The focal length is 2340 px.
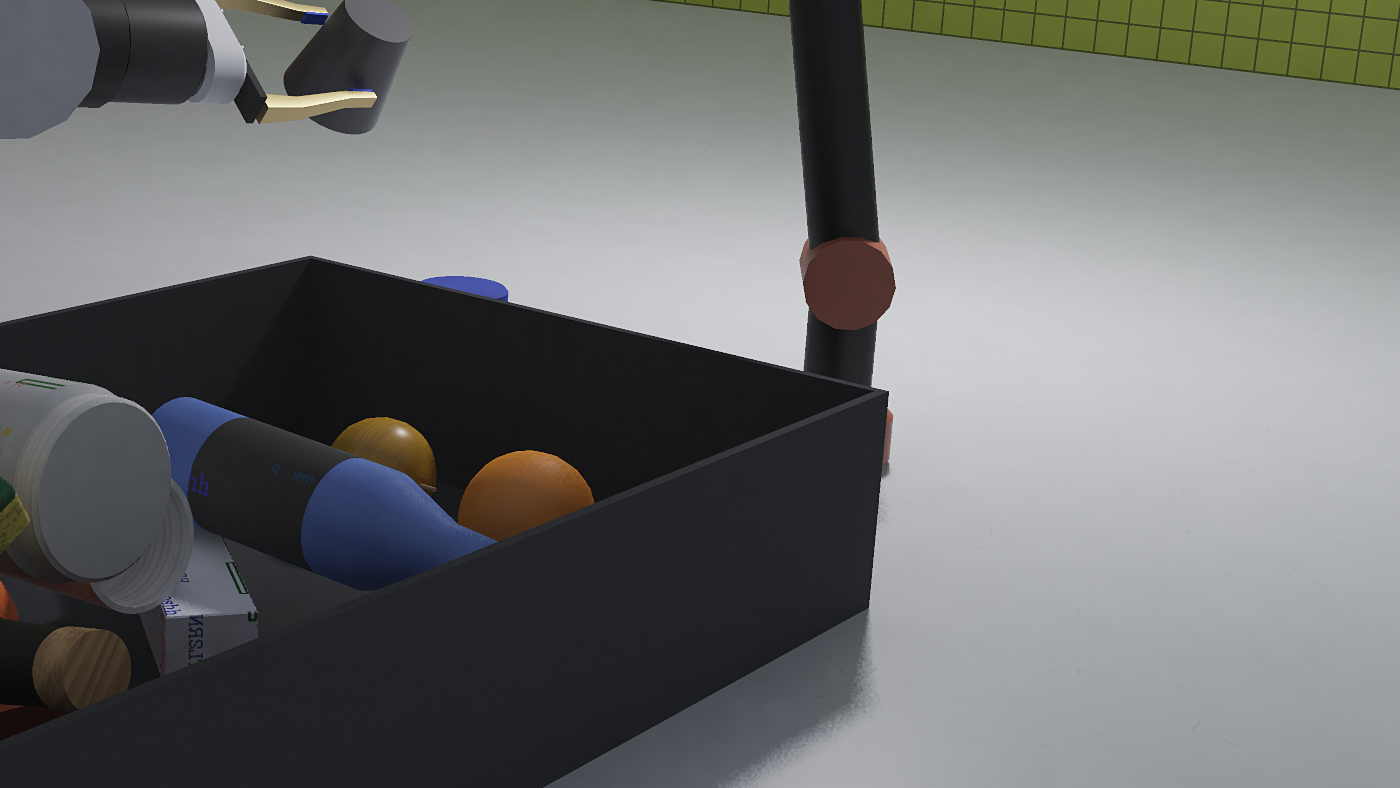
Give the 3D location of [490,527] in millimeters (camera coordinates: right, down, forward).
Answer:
(-106, 68, 1187)

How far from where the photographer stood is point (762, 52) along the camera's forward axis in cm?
332.1

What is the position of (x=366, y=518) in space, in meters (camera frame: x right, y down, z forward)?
(-0.156, 0.058, 1.093)

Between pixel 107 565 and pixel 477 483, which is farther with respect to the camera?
pixel 477 483

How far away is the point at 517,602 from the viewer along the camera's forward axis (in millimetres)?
964

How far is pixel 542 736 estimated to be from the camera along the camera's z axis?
100.1 centimetres

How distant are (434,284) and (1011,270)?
795mm

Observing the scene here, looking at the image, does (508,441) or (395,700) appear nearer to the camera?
(395,700)

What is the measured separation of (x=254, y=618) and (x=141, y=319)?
0.286 metres

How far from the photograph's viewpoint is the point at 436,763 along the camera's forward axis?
3.081 ft

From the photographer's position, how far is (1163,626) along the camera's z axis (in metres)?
1.246

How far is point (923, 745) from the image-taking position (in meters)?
1.079

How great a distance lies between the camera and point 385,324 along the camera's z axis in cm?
138.6

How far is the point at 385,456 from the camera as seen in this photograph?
4.155ft

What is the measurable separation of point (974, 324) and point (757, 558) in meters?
0.769

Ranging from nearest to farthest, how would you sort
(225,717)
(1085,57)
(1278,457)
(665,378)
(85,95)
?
(225,717) → (665,378) → (85,95) → (1278,457) → (1085,57)

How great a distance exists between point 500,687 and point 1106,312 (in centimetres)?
106.9
